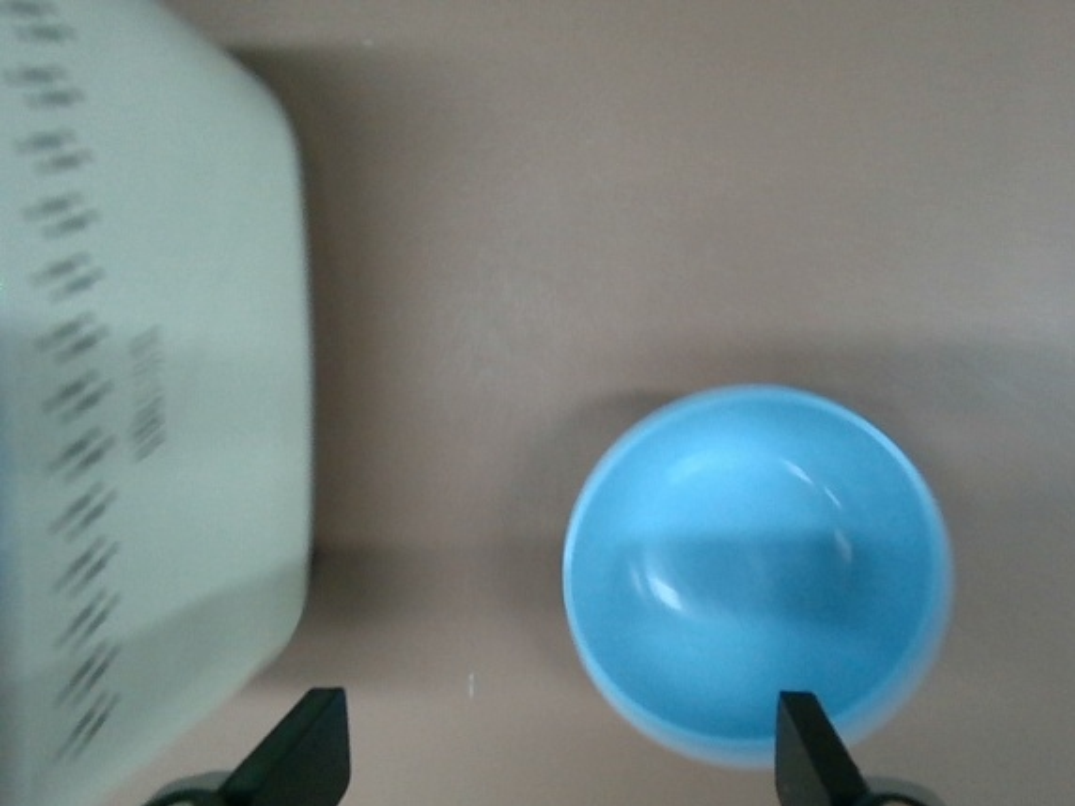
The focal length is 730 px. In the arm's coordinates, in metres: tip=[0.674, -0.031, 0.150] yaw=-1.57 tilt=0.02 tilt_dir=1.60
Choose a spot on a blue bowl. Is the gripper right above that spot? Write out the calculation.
Blue bowl: pixel (758, 553)
Going straight down, the gripper lands at: (585, 609)
Offset right in the image ≈ 0.068 m
Offset up in the image ≈ 0.012 m
Image right, in the arm's axes = (cos(yaw), sin(yaw)) = (cos(-1.57), sin(-1.57)) = (0.001, -1.000)
Image up, in the arm's axes = (-sin(yaw), cos(yaw)) = (1.000, 0.001)
Move = offset right × image right + offset up × image up = 0.068 × (0.001, -1.000) + 0.012 × (1.000, 0.001) = (0.012, -0.068) m
Target = tip + move = (0.674, -0.031) + (0.012, -0.068) = (0.686, -0.099) m
Length of the move = √(0.012² + (-0.068)²) = 0.069 m
Lined up (within 0.02 m)? 0.069 ≥ 0.02, so no
